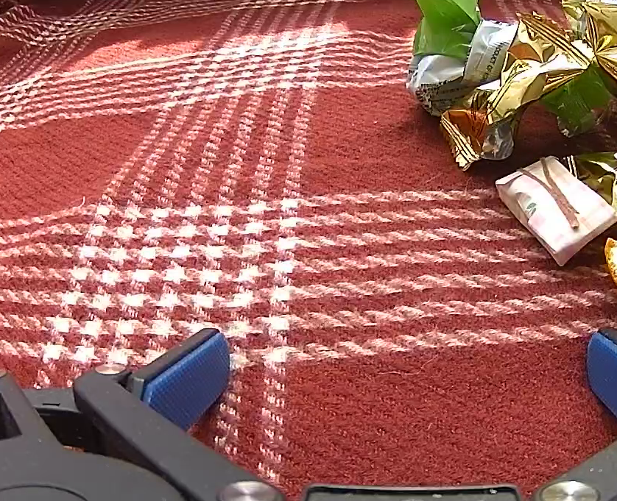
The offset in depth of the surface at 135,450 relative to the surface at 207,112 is -20.0 centimetres.
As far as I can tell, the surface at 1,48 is 41.8 centimetres from the camera.
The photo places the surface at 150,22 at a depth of 42.8 centimetres.
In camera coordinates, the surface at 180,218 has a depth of 21.5 centimetres.
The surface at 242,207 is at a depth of 21.6 centimetres.
